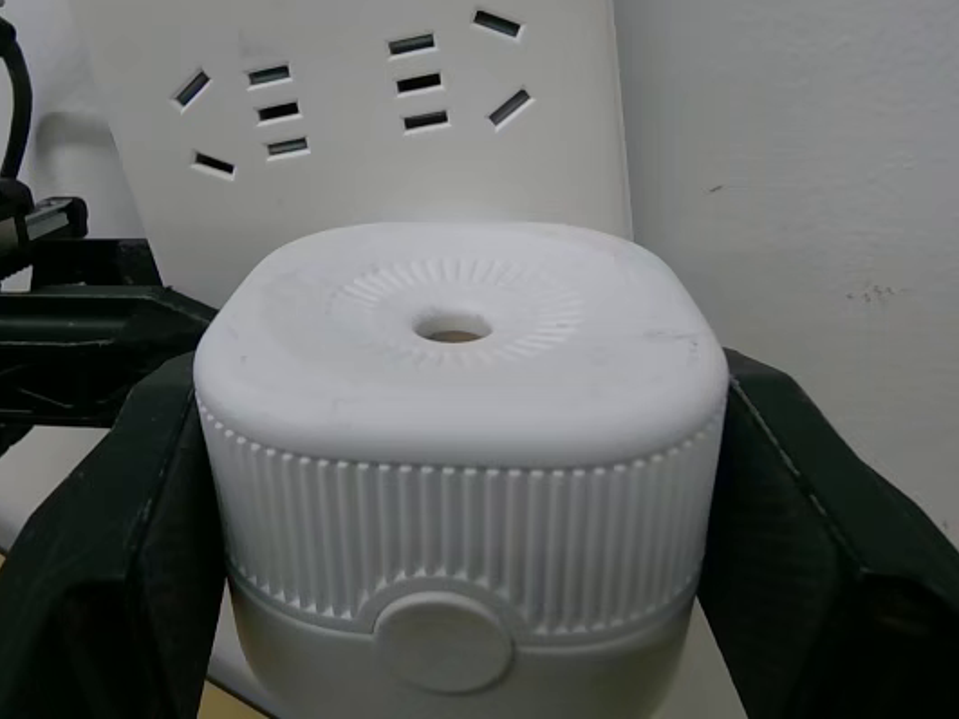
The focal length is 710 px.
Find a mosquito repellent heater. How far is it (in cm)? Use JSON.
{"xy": [454, 414], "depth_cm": 6.3}
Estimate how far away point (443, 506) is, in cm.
6.3
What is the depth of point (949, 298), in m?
0.14
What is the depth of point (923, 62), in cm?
12.5
